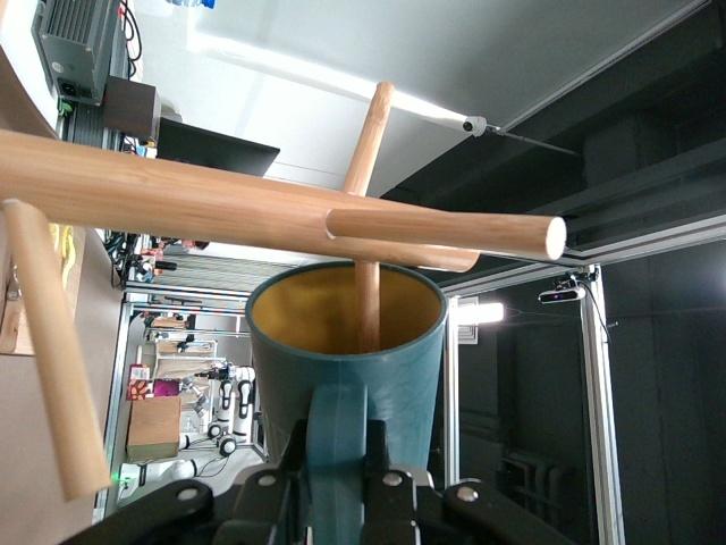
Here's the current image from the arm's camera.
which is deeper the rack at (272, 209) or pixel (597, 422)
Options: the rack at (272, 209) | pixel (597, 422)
pixel (597, 422)
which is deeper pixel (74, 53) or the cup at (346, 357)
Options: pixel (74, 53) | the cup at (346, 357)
pixel (74, 53)
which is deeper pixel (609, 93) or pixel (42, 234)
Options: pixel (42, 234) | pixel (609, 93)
pixel (609, 93)
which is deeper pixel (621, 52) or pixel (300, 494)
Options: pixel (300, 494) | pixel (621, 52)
pixel (621, 52)
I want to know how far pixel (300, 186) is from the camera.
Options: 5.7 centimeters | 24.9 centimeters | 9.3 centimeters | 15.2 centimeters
15.2 centimeters
